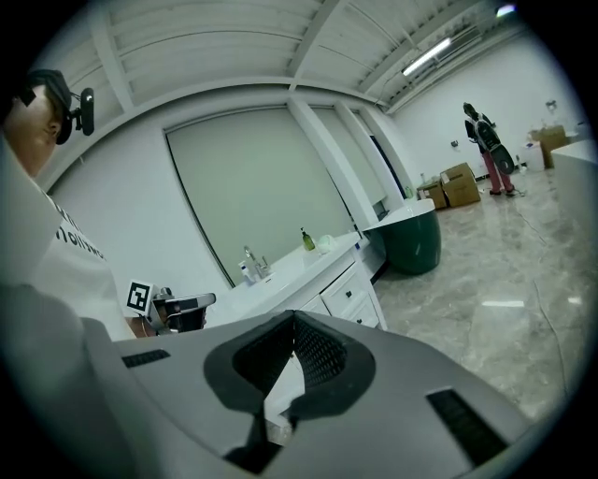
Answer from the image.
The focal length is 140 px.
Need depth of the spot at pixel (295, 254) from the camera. 109.0cm
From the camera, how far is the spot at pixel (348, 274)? 72.9cm
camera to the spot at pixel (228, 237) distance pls 112.6cm
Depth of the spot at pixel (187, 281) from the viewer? 81.6cm
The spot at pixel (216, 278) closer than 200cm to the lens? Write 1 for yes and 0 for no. 1
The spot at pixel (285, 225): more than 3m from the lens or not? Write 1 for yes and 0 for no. 0
